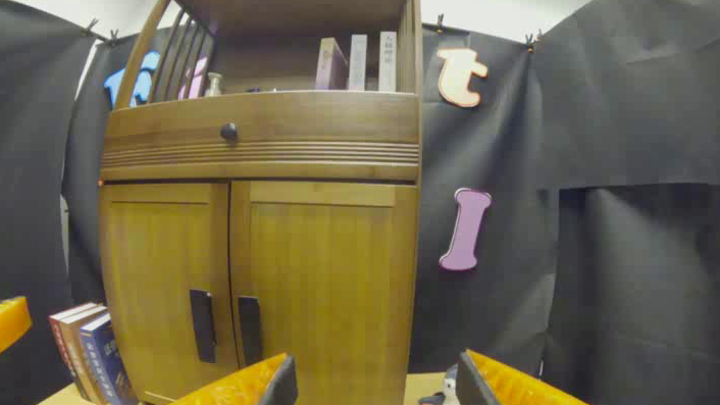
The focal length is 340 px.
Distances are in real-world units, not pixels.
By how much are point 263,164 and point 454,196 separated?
749 millimetres

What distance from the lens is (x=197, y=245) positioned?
472 mm

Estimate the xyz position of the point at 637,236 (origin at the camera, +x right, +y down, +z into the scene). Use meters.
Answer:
(0.691, 0.074, 0.589)

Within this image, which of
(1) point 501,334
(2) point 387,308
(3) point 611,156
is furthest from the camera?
(1) point 501,334

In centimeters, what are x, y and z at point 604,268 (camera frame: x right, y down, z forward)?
(66.5, 18.7, 68.6)

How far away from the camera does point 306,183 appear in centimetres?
47.1

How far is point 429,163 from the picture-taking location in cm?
105.2

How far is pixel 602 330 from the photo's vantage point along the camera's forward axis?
2.102 feet

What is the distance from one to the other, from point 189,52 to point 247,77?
21.2 centimetres

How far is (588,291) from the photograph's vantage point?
0.756 meters

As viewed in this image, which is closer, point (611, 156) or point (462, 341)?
point (611, 156)

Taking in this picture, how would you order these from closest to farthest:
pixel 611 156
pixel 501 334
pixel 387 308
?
1. pixel 387 308
2. pixel 611 156
3. pixel 501 334

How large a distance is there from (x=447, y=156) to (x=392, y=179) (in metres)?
0.653

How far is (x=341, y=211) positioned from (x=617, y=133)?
78.2 centimetres

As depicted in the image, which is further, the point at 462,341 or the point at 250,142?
the point at 462,341

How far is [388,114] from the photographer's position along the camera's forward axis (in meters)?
0.476

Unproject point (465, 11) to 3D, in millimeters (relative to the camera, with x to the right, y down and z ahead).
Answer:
(424, -928, 1101)

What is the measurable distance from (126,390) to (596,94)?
61.43 inches

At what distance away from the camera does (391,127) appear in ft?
1.558

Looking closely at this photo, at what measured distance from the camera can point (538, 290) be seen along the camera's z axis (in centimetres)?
105.0

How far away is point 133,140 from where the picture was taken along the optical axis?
466 millimetres

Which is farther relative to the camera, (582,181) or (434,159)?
(434,159)

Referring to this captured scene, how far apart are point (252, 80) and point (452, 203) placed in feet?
2.548
